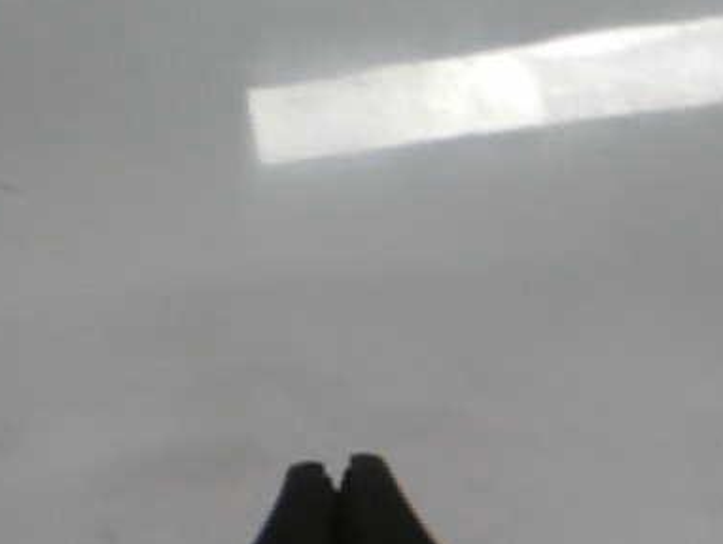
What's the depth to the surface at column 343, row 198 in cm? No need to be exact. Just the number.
18
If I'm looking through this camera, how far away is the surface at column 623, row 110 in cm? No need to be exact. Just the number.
18
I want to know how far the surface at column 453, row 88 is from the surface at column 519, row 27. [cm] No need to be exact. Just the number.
2
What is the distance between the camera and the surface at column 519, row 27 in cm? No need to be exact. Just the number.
19
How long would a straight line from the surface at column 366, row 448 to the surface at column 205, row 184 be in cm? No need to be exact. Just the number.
6
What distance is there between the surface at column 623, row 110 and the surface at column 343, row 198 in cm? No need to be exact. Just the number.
6
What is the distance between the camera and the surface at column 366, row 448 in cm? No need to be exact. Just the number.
17
